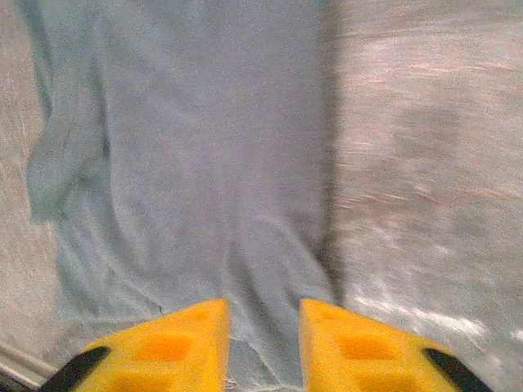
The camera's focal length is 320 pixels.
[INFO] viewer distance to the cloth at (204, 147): 0.202 meters
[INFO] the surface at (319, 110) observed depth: 0.168 meters
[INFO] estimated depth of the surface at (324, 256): 0.181 meters
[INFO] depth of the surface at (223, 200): 0.203 meters
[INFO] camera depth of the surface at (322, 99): 0.166 meters
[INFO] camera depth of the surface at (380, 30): 0.149 meters
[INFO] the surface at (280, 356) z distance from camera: 0.206 meters
